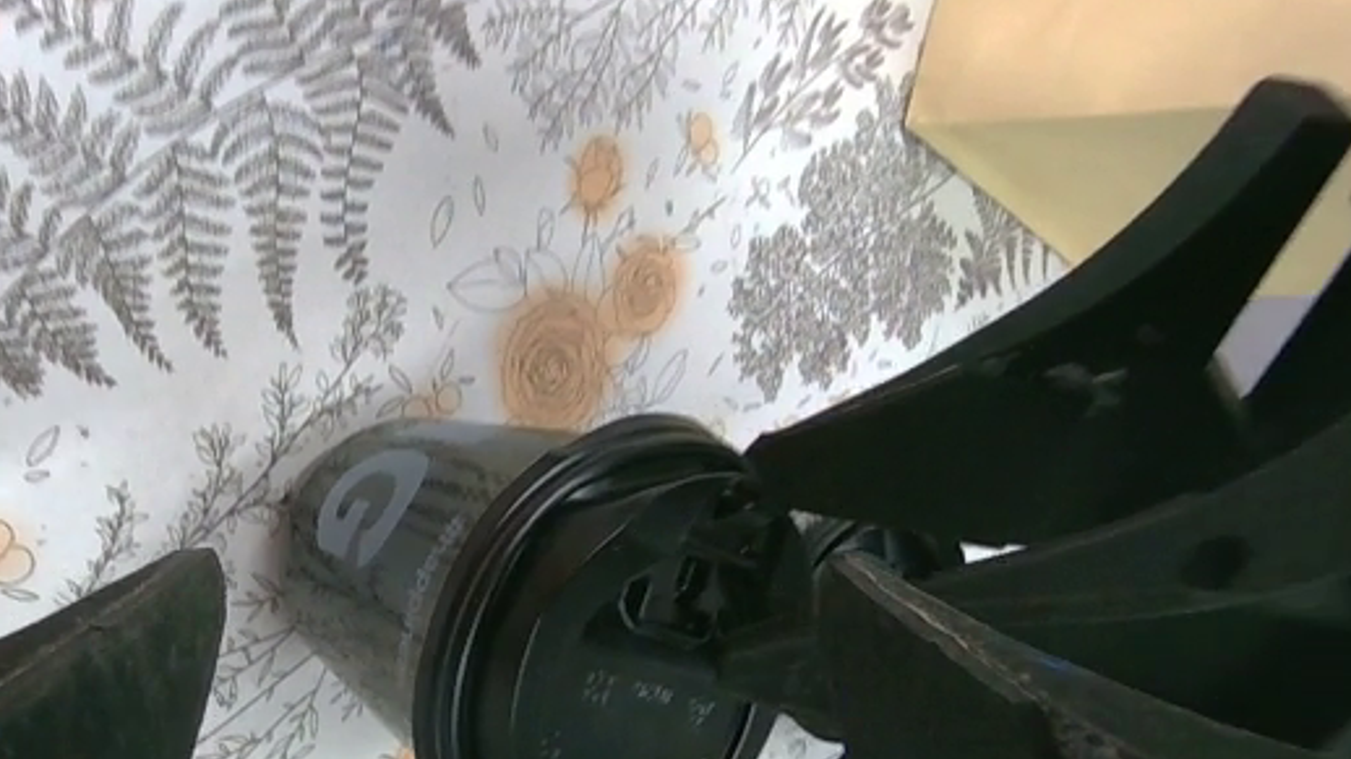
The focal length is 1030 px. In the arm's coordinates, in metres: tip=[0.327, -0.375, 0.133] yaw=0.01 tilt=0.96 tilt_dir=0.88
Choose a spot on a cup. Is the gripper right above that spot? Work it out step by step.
Cup: pixel (517, 590)
Where the gripper would land: (193, 463)
Error right in the image ≈ 0.010 m
Error up in the image ≈ -0.007 m
Image right, in the arm's axes = (cos(yaw), sin(yaw)) = (cos(0.01), sin(0.01)) = (1.000, 0.010)
Image up, in the arm's axes = (-sin(yaw), cos(yaw)) = (-0.010, 1.000)
Move = error right * image right + error up * image up = 0.010 * (1.000, 0.010) + (-0.007) * (-0.010, 1.000) = (0.010, -0.007) m
Target = tip + move = (0.327, -0.375) + (0.010, -0.007) = (0.337, -0.382) m
Distance to move = sqrt(0.010^2 + (-0.007)^2) = 0.012 m
Lined up (within 0.02 m)? 0.012 < 0.02, so yes
